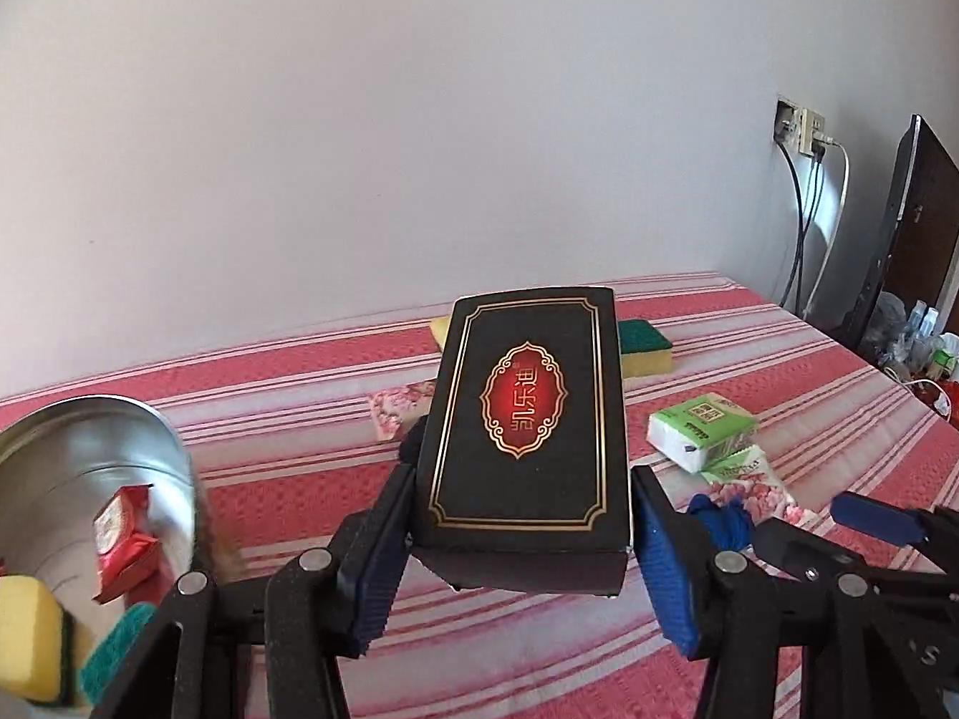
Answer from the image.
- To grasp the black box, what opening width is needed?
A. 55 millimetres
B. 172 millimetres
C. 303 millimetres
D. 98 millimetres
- A. 55 millimetres
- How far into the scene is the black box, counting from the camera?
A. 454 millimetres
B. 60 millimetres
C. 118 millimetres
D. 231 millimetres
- C. 118 millimetres
